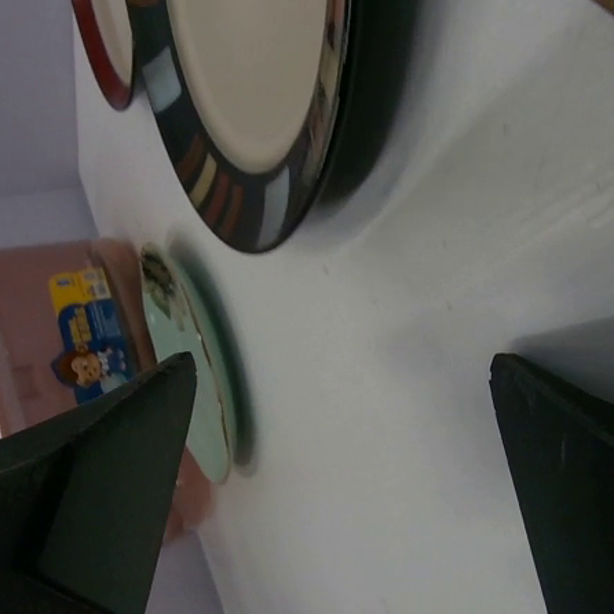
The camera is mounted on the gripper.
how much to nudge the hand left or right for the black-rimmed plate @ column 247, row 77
4.4 cm left

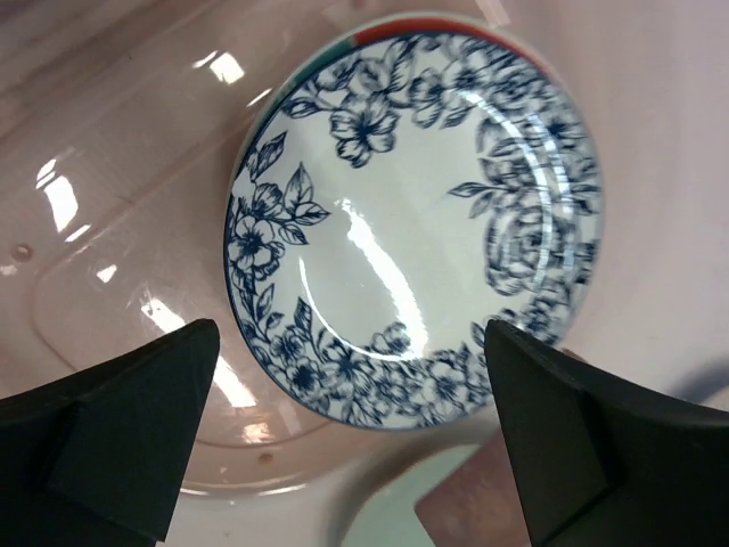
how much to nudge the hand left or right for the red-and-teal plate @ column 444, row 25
4.2 cm right

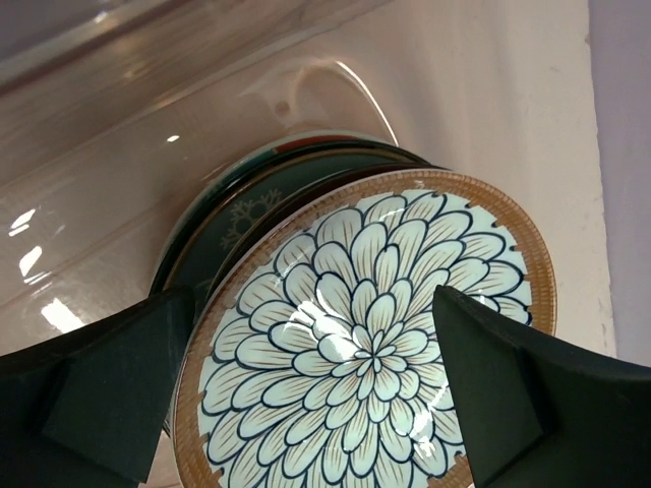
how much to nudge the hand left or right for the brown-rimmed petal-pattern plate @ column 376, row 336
3.1 cm right

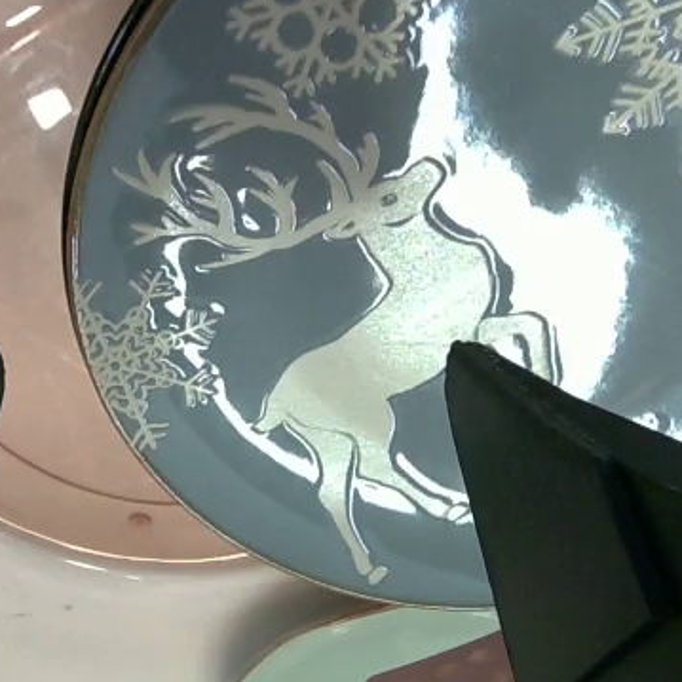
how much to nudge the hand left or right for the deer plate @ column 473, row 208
6.2 cm right

